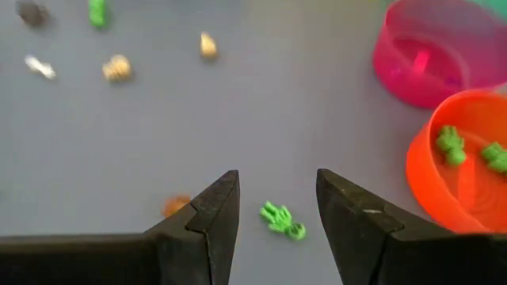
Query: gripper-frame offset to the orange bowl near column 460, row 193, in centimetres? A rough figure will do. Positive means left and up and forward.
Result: -16, -6, 8
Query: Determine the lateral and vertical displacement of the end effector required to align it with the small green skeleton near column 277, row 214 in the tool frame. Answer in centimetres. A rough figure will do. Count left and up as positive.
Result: -1, -6
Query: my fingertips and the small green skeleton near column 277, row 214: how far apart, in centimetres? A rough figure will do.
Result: 9
